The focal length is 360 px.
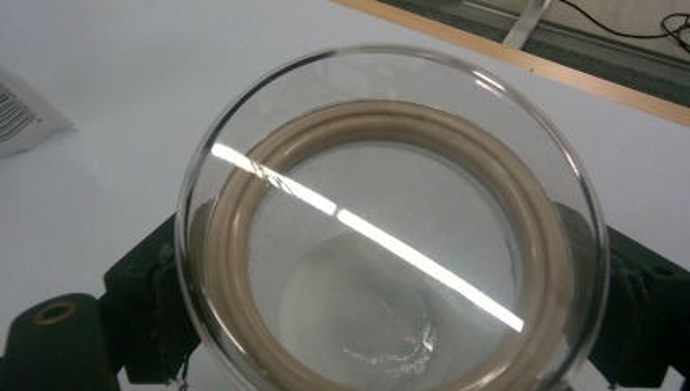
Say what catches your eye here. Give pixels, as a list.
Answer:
- jar (391, 245)

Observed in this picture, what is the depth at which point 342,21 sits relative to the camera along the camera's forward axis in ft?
0.936

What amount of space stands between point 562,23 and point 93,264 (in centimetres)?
167.4

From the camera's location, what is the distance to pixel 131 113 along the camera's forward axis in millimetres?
233

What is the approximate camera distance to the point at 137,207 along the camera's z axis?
0.642 ft

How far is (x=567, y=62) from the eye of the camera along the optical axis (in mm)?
1241

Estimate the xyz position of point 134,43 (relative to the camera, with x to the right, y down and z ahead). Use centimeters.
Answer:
(-16.2, -11.7, 27.1)

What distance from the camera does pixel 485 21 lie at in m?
1.351

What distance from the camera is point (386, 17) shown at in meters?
0.305

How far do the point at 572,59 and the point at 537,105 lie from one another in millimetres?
1293

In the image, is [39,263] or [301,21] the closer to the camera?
[39,263]

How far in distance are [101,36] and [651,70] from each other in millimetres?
1607

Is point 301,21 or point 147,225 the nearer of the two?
point 147,225

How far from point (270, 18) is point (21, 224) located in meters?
0.220

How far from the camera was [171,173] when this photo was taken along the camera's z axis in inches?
8.18

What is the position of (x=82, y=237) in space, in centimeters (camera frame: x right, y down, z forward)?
(-14.0, 2.2, 18.7)

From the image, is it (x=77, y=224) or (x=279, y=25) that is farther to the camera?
(x=279, y=25)

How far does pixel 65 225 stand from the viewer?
0.625 feet
